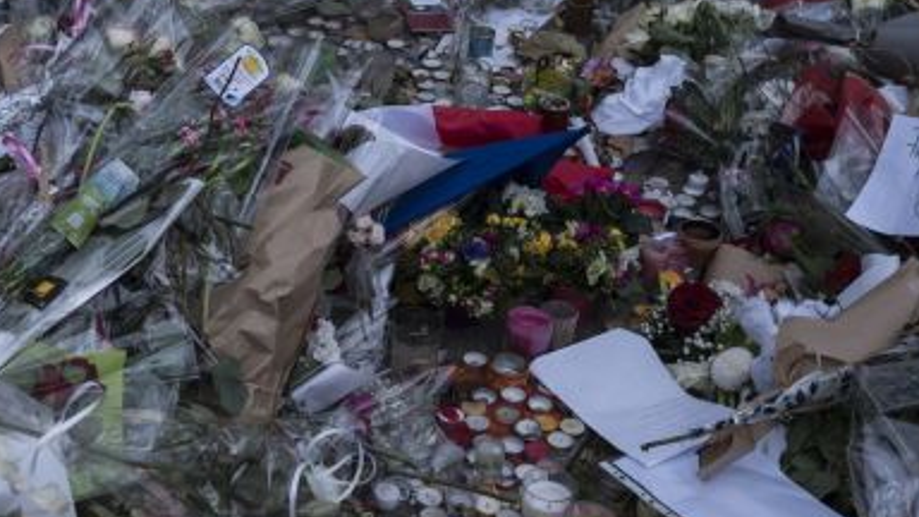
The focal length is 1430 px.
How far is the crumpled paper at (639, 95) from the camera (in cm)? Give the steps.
Edge pixels: (605, 135), (684, 59)
Real span ≈ 40.0 cm
Apparent span = √((684 - 605)² + (135 - 59)²) = 110 px
Depth = focal length · real span / apparent span = 1430 · 40.0 / 110 = 520.0 cm
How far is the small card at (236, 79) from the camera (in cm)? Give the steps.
Edge pixels: (211, 94), (261, 51)
Real span ≈ 19.3 cm
Apparent span = √((261 - 211)² + (94 - 51)²) = 66 px
Depth = focal length · real span / apparent span = 1430 · 19.3 / 66 = 418.2 cm
